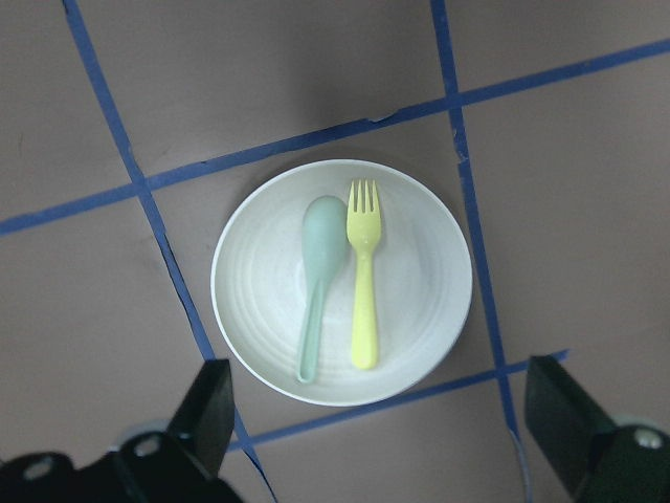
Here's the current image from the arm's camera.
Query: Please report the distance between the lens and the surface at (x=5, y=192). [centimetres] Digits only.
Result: 35.5
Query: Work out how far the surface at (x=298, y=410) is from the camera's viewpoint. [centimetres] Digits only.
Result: 43.5
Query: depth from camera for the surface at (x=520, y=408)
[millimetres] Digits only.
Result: 451
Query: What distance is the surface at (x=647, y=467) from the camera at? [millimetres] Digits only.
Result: 89
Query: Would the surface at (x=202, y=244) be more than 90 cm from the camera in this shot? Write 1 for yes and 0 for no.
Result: 0
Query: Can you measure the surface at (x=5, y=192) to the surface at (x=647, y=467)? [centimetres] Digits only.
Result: 41.0
